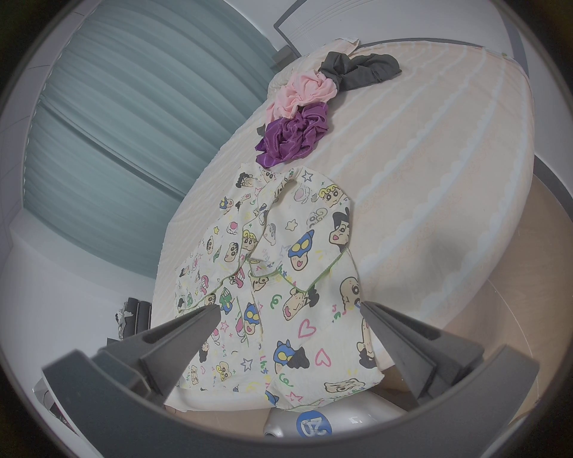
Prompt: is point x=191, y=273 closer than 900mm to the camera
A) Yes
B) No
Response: A)

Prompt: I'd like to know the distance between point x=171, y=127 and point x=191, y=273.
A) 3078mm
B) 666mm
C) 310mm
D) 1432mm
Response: D)

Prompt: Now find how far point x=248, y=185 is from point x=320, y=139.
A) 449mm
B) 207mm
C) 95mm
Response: B)

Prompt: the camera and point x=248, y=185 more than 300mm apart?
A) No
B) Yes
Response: B)

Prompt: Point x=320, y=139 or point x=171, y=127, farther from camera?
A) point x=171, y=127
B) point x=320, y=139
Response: A)

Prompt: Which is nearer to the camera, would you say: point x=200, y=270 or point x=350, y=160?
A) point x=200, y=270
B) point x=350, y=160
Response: B)

